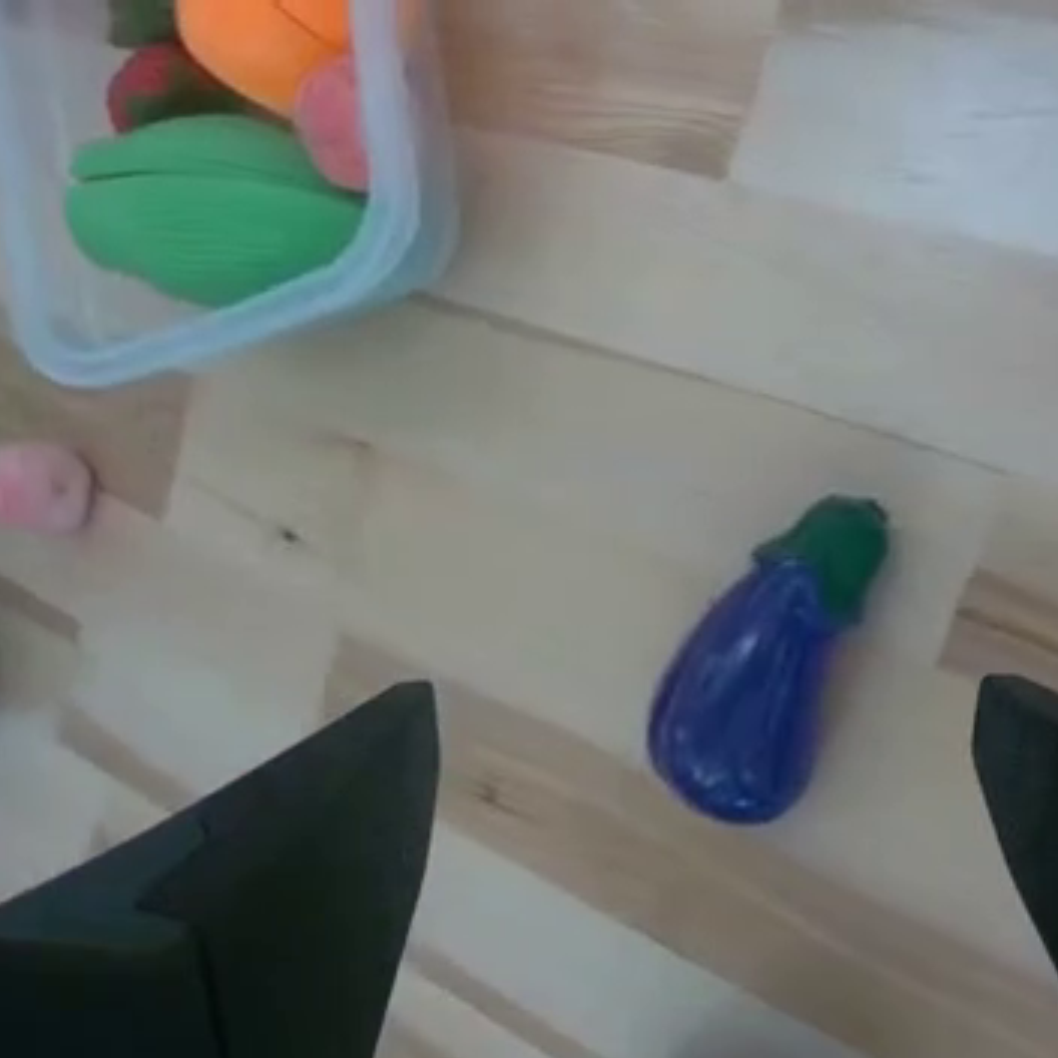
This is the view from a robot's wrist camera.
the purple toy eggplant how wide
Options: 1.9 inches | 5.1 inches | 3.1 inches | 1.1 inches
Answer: 1.1 inches
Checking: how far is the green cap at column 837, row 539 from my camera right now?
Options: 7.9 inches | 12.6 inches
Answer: 7.9 inches
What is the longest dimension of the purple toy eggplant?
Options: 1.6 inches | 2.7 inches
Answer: 2.7 inches
